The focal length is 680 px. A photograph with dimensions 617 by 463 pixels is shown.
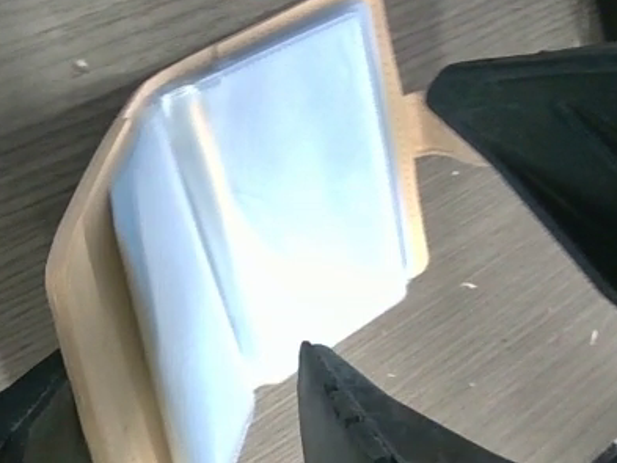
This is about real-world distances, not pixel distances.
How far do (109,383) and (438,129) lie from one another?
151mm

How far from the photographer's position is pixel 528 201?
0.19 meters

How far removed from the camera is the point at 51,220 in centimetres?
15.9

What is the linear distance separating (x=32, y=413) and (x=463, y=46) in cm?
19.6

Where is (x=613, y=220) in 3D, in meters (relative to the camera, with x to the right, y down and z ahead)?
(0.075, -0.002, 0.183)

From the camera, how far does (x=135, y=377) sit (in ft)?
0.47

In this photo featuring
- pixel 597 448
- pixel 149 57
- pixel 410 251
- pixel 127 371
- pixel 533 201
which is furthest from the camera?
pixel 597 448

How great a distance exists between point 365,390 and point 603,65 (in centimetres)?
10.7

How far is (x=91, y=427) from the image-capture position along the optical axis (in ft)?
0.40

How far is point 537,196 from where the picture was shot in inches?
7.53

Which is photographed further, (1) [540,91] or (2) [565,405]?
(2) [565,405]

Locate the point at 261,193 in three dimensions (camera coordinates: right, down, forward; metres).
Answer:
(-0.014, -0.010, 0.192)

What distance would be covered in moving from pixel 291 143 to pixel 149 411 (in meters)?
0.09

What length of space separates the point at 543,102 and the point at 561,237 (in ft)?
0.12

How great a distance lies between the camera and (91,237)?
13.6cm

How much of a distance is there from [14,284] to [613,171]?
0.489ft

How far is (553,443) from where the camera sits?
1.240 feet

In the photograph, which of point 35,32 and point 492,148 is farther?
point 492,148

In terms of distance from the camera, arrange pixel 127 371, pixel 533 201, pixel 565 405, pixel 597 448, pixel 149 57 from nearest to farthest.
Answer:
1. pixel 127 371
2. pixel 149 57
3. pixel 533 201
4. pixel 565 405
5. pixel 597 448

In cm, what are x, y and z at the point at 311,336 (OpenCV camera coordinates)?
(0.0, 3.4, 22.3)

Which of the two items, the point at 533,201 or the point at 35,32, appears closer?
the point at 35,32

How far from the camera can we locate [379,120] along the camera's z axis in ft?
0.70

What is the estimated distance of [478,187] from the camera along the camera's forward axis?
10.61 inches
